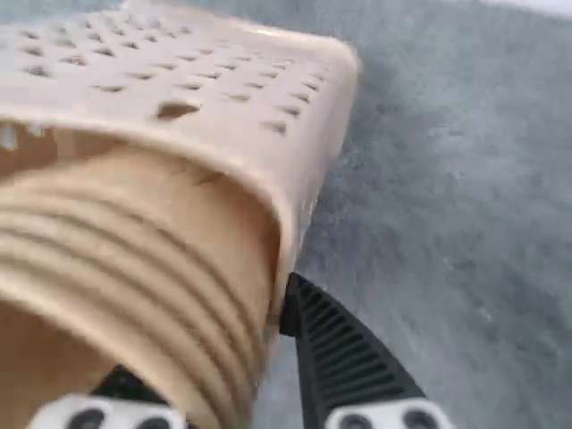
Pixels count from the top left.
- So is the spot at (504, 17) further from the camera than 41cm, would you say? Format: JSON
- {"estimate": false}
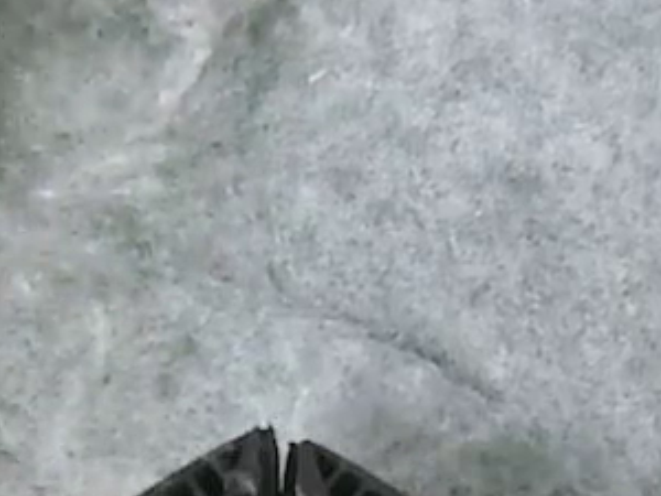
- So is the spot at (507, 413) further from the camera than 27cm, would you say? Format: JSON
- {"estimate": false}
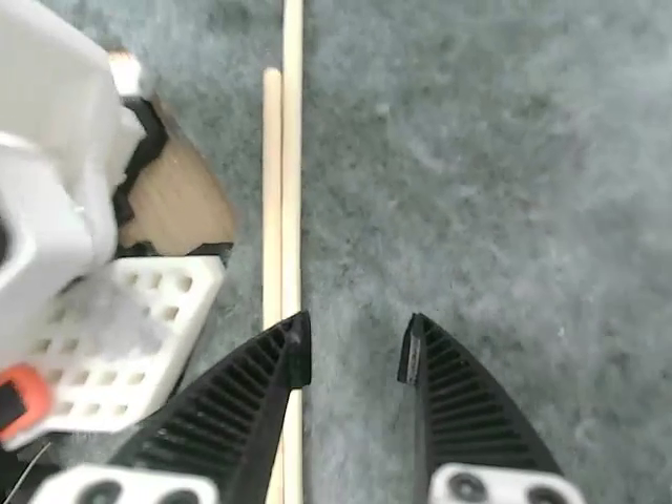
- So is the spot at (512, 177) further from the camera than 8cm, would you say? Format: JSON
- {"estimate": true}
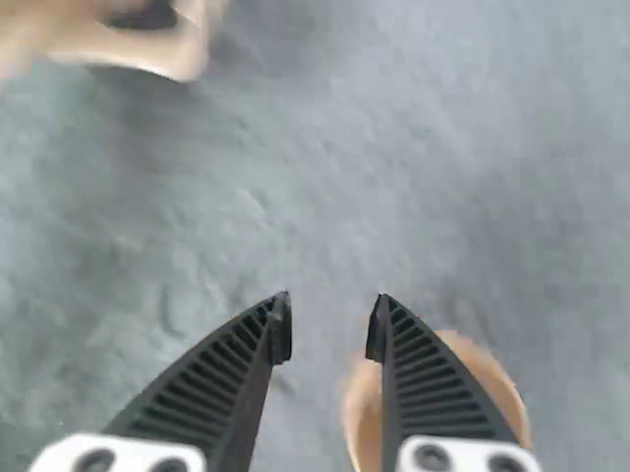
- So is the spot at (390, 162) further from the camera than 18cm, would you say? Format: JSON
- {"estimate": true}
